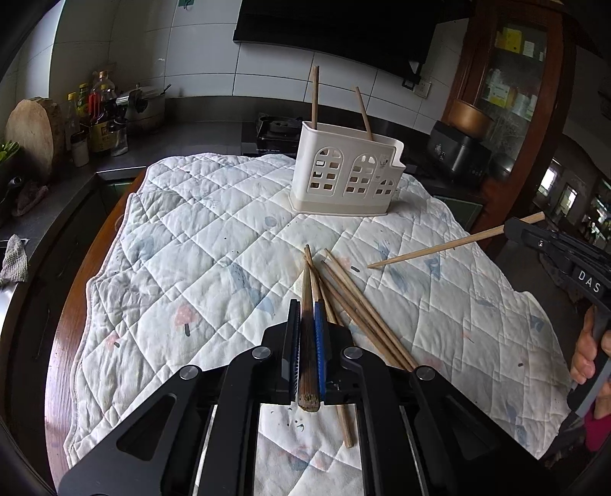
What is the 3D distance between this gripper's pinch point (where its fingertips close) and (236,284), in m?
0.15

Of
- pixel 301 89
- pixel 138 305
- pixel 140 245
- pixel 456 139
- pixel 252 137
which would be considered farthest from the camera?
pixel 301 89

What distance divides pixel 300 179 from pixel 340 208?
8.9 centimetres

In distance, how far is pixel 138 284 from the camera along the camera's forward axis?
0.23 metres

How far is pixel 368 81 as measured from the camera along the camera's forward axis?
0.93 m

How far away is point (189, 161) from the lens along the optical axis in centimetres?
47.6

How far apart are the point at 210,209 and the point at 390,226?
0.32 metres

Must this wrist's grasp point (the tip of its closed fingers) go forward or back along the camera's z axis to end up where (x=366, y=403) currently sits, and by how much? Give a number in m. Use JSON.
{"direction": "back", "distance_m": 0.073}

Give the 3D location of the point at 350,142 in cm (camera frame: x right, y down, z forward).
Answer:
(6.2, -15.5, 32.2)

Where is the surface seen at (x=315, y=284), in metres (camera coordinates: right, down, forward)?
(0.008, 0.045, 0.277)

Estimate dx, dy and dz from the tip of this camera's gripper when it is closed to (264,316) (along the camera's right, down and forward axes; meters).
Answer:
(-0.046, 0.038, 0.105)

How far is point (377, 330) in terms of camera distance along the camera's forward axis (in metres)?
0.24

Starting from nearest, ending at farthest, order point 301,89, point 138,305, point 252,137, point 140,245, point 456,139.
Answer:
point 138,305 < point 140,245 < point 252,137 < point 456,139 < point 301,89

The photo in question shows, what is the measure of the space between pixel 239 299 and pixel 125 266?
16.6 centimetres

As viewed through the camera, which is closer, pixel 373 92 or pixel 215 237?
pixel 215 237

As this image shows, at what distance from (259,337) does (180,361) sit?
0.275 ft

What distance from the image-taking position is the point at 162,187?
0.38 m

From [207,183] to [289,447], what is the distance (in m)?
0.44

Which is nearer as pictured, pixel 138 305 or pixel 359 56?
pixel 138 305

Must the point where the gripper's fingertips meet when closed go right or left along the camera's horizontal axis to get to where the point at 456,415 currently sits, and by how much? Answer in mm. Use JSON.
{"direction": "right", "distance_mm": 44}

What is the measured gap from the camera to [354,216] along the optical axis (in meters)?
0.42

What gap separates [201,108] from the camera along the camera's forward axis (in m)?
0.83

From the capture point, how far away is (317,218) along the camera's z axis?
1.293ft

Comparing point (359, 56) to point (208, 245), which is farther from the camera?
point (359, 56)

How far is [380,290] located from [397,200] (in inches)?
11.80

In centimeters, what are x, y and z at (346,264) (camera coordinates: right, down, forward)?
(5.3, 2.5, 32.2)

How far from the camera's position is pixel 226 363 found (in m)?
0.19
